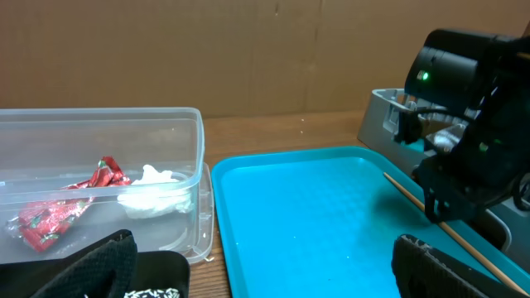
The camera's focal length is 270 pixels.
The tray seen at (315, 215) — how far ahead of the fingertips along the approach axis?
21.2 cm

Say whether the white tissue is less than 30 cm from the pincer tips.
Yes

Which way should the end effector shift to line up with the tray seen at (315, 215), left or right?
Right

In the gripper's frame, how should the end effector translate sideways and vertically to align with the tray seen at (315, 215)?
6.7 cm to the right, then 16.4 cm down

